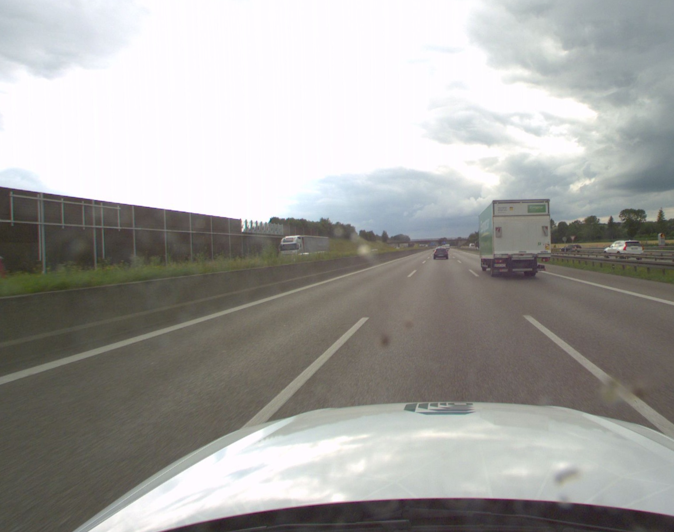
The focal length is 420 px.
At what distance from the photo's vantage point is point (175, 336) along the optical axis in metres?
8.42

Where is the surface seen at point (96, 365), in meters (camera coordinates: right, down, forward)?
(-3.10, 1.29, 6.67)

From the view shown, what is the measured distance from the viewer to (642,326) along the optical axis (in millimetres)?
6595

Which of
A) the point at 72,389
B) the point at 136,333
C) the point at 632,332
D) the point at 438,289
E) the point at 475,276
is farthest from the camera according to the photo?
the point at 475,276

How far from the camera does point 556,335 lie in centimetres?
640

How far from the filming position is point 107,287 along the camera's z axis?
893 centimetres

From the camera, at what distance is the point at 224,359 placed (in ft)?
21.0

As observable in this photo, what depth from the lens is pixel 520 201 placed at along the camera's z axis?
1601 cm

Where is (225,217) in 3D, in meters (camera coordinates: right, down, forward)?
(-15.59, -7.32, 68.02)

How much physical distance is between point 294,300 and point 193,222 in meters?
50.3

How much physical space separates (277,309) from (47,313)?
15.2 ft

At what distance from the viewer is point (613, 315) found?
7735 millimetres

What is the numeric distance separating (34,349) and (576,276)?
705 inches

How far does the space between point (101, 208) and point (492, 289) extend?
138 ft

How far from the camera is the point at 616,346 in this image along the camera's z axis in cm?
542

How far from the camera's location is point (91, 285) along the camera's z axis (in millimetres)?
8863

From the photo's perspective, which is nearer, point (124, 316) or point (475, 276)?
point (124, 316)

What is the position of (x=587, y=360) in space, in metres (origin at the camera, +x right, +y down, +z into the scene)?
(3.24, 1.23, 4.95)

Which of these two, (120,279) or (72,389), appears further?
(120,279)

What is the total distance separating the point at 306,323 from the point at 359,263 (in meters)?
22.9

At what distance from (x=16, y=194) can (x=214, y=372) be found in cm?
3965

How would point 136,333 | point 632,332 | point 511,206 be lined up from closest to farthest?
point 632,332 < point 136,333 < point 511,206
